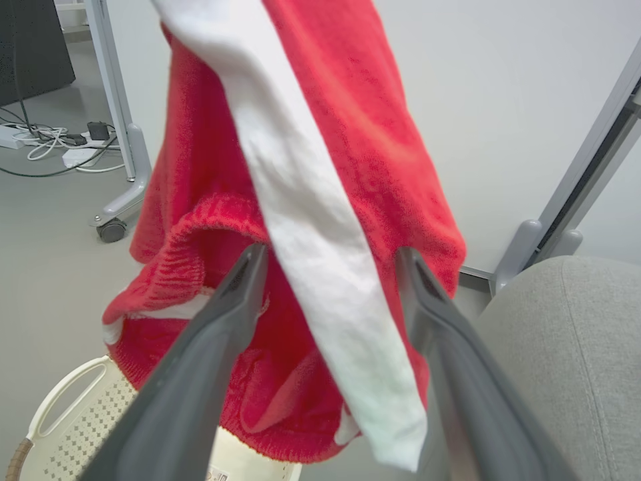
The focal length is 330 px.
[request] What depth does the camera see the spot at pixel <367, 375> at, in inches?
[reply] In this image, the depth of the spot at pixel <367, 375> is roughly 3.9 in.
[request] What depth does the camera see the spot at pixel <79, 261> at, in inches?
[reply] In this image, the depth of the spot at pixel <79, 261> is roughly 30.0 in.
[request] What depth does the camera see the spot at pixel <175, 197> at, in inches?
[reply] In this image, the depth of the spot at pixel <175, 197> is roughly 4.0 in.
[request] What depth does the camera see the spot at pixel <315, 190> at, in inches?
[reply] In this image, the depth of the spot at pixel <315, 190> is roughly 3.4 in.
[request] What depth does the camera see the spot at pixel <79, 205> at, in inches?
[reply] In this image, the depth of the spot at pixel <79, 205> is roughly 36.5 in.
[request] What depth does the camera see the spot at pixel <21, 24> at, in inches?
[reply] In this image, the depth of the spot at pixel <21, 24> is roughly 55.9 in.
